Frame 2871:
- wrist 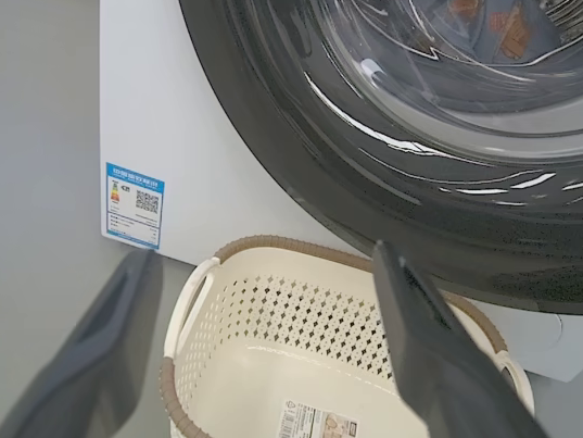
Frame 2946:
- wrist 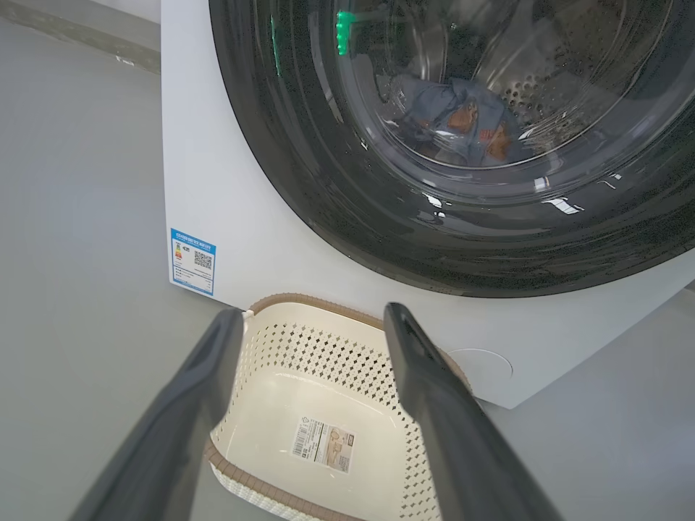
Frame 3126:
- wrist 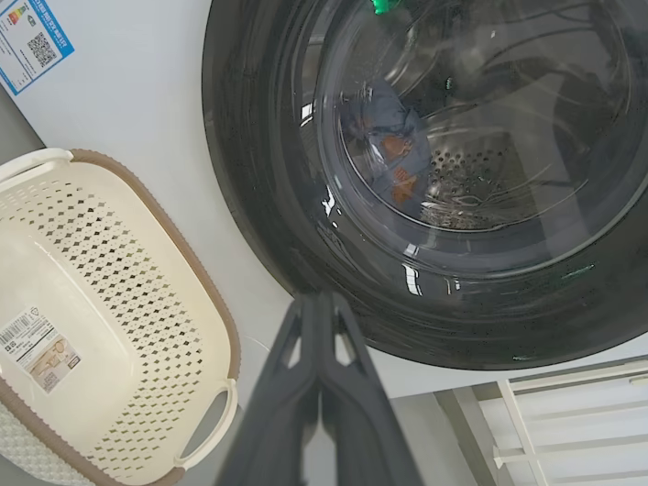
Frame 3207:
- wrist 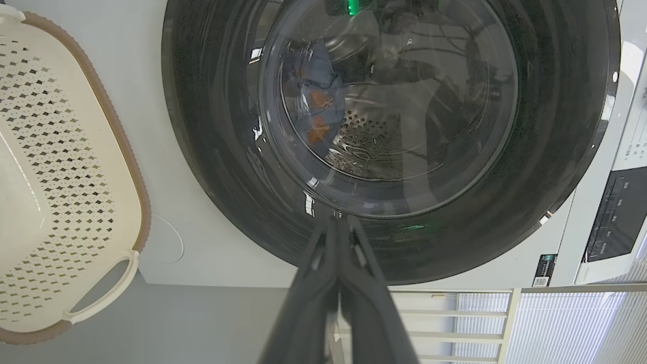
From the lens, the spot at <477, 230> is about 388 millimeters away.
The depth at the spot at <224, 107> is 367 millimeters.
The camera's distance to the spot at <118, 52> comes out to 385 millimeters.
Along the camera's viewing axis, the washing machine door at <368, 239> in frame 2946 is 361 millimeters out.
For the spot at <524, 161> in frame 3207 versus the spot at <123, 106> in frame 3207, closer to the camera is the spot at <524, 161> in frame 3207.
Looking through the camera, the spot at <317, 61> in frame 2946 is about 290 millimeters away.
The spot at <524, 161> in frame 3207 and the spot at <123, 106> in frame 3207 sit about 475 millimeters from each other.
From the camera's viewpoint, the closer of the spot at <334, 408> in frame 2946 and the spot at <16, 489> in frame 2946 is the spot at <16, 489> in frame 2946.
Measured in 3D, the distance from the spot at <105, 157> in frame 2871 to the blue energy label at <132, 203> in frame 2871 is 63 millimeters.
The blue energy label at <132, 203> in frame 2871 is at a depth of 579 millimeters.
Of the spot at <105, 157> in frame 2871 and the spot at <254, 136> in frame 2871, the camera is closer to the spot at <254, 136> in frame 2871.
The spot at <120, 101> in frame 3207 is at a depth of 418 millimeters.
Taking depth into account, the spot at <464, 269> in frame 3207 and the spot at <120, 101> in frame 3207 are 470 millimeters apart.
